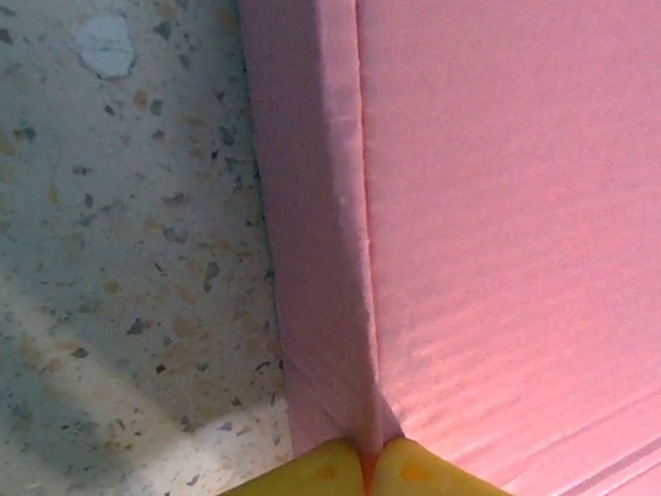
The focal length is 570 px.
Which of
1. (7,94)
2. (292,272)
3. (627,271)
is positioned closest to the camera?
(7,94)

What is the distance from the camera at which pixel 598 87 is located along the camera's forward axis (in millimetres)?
98

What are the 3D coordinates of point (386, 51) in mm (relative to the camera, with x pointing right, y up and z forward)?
(8, 26, 76)

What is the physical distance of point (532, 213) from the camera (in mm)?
98

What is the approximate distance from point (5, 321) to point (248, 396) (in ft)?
0.138

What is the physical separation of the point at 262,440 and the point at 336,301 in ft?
0.127

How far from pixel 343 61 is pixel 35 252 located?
0.049 m

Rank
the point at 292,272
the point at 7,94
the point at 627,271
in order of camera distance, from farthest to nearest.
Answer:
the point at 627,271, the point at 292,272, the point at 7,94

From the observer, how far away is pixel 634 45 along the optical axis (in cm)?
10.0

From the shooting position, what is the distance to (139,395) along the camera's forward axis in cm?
9.2

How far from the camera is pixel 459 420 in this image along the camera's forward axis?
102 mm

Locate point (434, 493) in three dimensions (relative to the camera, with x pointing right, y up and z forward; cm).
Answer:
(1.4, -3.2, 7.1)

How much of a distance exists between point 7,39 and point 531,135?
0.076 meters

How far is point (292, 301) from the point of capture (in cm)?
9.6

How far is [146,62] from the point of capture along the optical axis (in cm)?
8.0

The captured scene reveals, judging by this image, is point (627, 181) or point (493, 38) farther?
point (627, 181)

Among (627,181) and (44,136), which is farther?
(627,181)

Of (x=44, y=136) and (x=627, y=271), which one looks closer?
(x=44, y=136)

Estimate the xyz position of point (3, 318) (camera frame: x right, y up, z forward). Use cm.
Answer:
(-4.5, -1.0, 7.8)

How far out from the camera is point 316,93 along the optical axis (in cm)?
7.5

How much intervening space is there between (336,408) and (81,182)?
52mm

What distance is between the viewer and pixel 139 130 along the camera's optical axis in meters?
0.082
